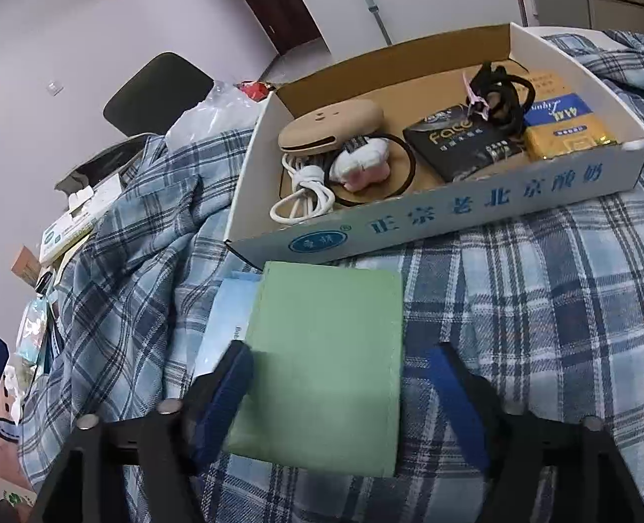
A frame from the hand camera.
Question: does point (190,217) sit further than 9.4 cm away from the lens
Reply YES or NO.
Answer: YES

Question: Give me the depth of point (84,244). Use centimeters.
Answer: 21.9 cm

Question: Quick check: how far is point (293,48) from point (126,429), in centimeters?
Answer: 426.7 cm

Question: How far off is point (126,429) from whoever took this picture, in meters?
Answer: 0.064 m

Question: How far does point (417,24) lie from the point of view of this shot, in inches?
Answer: 36.2 in

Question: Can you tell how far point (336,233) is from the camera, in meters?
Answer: 0.146 m

